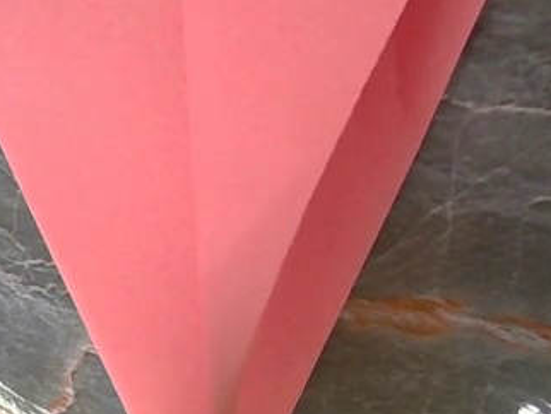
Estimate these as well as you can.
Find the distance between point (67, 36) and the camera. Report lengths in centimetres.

9.4 cm

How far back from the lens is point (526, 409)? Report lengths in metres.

0.094 m

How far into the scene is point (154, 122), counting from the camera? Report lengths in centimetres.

9.2 cm

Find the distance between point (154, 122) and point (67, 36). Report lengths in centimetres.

1.8 cm

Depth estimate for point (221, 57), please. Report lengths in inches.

3.4 in

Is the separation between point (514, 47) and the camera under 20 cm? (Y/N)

Y

